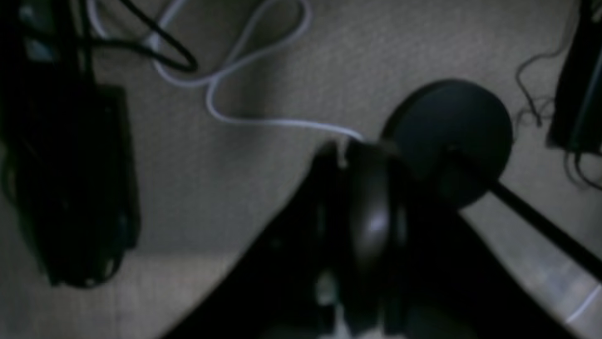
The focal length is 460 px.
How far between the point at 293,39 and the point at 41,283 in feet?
1.544

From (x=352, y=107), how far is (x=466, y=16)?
0.194 meters

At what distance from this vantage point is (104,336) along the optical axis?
0.716 metres

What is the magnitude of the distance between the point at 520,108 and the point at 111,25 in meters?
0.562

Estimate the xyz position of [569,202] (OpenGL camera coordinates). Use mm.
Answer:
(502, -60, -784)

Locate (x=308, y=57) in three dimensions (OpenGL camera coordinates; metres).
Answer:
(0.012, 0.138, -0.592)

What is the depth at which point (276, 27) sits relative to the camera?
570mm

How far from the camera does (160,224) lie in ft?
2.144

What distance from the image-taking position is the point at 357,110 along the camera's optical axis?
0.633 meters

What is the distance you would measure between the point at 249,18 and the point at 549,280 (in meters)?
0.760

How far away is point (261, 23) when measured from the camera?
22.27 inches

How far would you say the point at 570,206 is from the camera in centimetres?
78.5

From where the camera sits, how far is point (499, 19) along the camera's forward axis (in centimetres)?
61.6

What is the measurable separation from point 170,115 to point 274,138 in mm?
130

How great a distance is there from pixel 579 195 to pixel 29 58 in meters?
0.843

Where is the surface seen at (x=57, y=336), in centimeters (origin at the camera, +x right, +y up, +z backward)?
(-34.8, -24.4, -70.3)

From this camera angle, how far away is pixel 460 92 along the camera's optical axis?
634mm

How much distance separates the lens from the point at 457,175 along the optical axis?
2.239 ft
